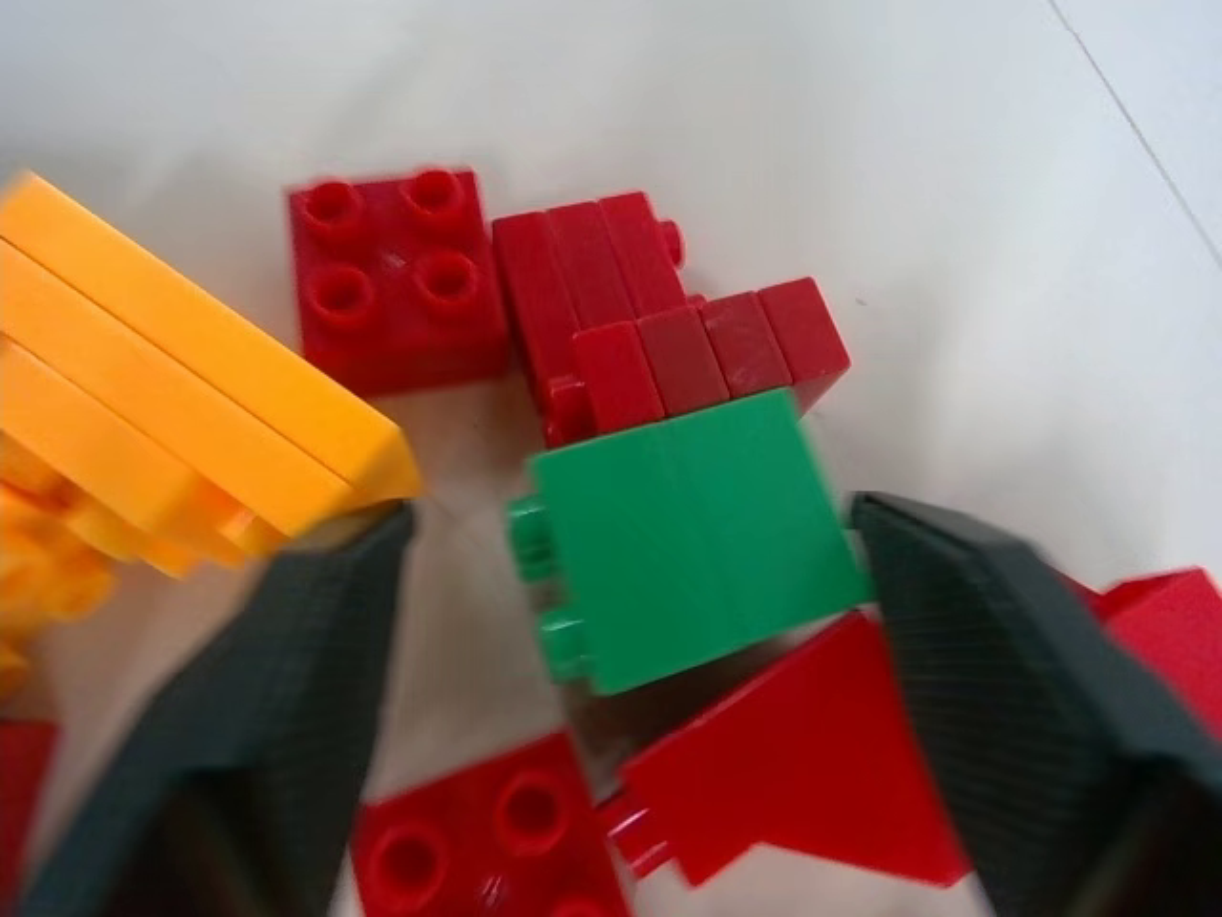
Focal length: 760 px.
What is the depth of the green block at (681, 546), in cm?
9.7
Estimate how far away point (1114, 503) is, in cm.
13.8
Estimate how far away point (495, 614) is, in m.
0.11
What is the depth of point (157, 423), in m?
0.09
